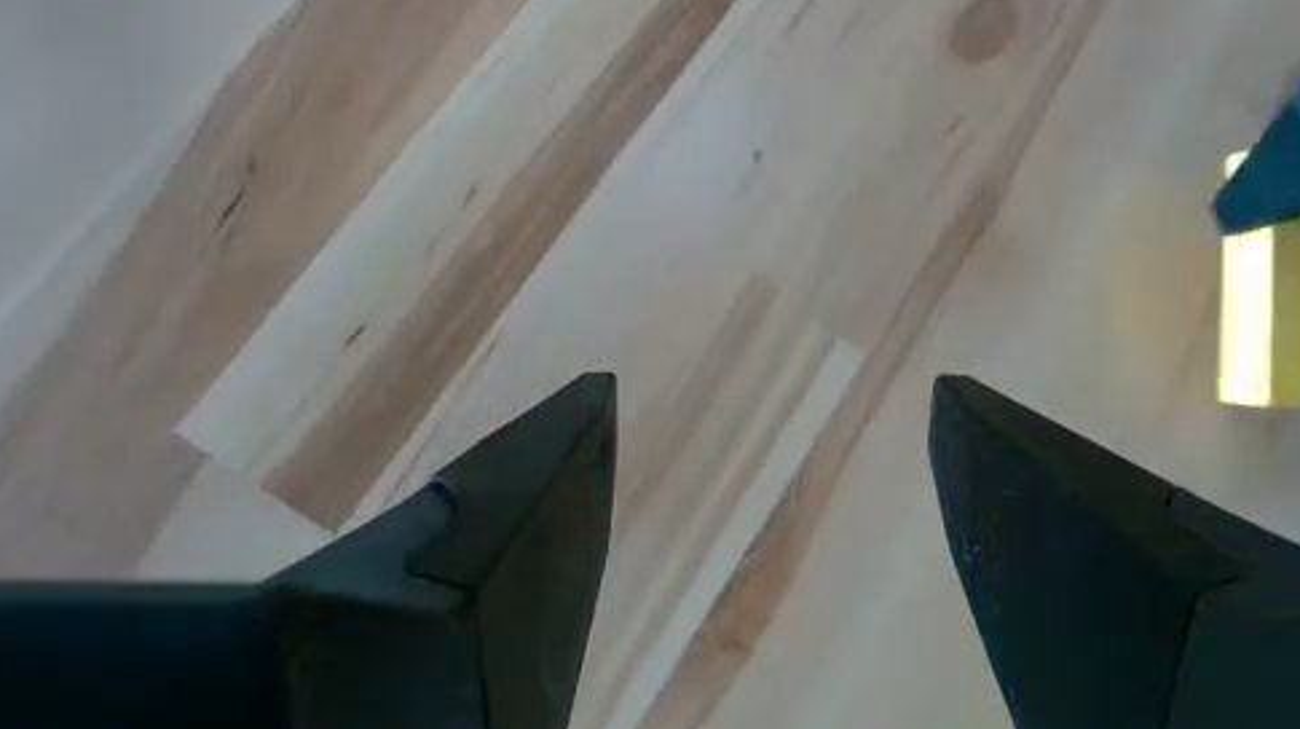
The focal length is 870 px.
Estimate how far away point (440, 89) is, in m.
0.227
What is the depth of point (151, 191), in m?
0.210
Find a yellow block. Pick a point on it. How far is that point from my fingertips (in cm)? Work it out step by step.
Where the fingertips would meet: pixel (788, 419), depth ≈ 11.0 cm
Yellow block: pixel (1271, 258), depth ≈ 23.7 cm
Forward = object depth − fingertip depth = 23.7 − 11.0 = 12.7 cm
Right of the fingertips ≈ 14.5 cm
Down from the fingertips ≈ -2.2 cm
Distance = √(forward² + right² + down²) = √(12.7² + 14.5² + (-2.2)²) = 19.4 cm
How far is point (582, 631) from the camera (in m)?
0.088
